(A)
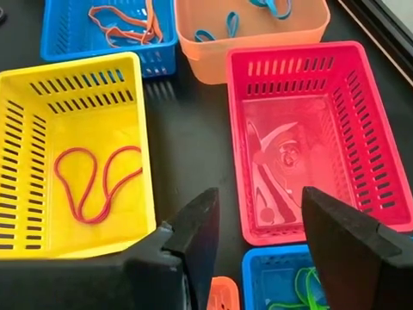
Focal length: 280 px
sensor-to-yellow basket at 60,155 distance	26 centimetres
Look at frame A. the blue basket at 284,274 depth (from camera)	21 centimetres
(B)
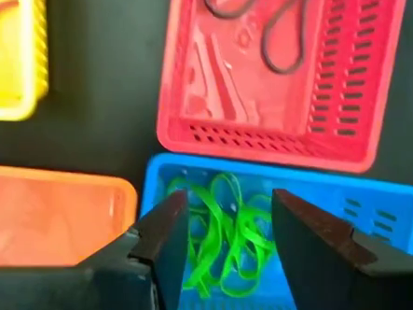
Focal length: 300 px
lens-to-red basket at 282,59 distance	20 centimetres
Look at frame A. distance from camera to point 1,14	34 centimetres
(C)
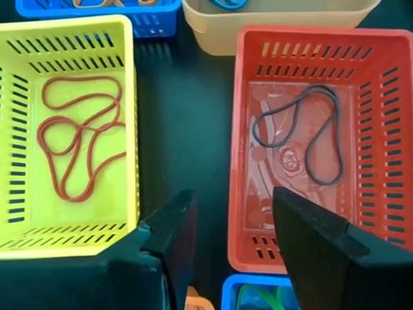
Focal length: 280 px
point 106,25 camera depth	19 centimetres
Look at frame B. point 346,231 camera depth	7 centimetres
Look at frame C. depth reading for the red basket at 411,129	17 centimetres
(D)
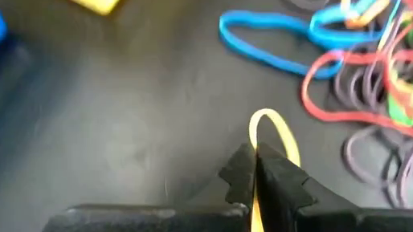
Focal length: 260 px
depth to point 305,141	14 centimetres
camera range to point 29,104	13 centimetres
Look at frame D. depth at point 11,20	14 centimetres
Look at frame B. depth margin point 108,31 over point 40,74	4 centimetres
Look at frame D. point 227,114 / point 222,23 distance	6 centimetres
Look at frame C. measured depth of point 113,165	22 centimetres
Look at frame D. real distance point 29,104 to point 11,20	5 centimetres
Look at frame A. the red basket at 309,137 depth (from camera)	25 centimetres
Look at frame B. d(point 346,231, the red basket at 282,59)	15 centimetres
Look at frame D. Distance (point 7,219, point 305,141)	15 centimetres
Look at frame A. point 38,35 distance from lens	33 centimetres
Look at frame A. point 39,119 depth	26 centimetres
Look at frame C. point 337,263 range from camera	6 centimetres
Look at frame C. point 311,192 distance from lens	22 centimetres
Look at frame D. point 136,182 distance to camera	13 centimetres
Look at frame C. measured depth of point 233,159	17 centimetres
